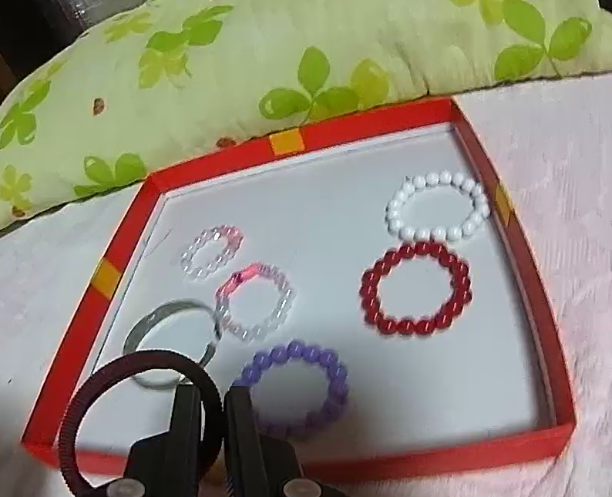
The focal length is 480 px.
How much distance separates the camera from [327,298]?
0.267 meters

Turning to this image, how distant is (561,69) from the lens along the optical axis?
1.234 feet

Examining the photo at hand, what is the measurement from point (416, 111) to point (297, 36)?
0.131 metres

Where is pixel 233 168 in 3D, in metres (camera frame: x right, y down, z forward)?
(-0.060, -0.068, 0.395)

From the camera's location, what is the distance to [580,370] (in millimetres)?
197

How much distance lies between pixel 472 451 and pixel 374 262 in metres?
0.133

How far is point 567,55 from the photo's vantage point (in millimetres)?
363

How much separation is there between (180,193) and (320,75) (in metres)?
0.164

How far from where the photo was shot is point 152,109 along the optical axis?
432mm

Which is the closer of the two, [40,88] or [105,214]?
[105,214]

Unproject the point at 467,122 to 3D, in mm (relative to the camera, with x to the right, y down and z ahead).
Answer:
(116, -87, 312)

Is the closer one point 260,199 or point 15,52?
point 260,199

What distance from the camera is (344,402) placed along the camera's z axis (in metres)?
0.213

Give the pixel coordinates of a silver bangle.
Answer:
(136,330)

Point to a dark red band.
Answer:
[70, 437]

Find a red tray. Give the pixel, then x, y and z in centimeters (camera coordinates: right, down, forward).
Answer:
[536, 285], at (11.1, 1.6, 20.8)

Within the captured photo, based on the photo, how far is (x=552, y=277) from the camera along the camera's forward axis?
0.797ft

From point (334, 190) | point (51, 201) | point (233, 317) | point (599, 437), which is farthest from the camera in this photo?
point (51, 201)

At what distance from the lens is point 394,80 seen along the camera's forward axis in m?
0.404

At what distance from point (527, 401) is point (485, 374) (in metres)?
0.025
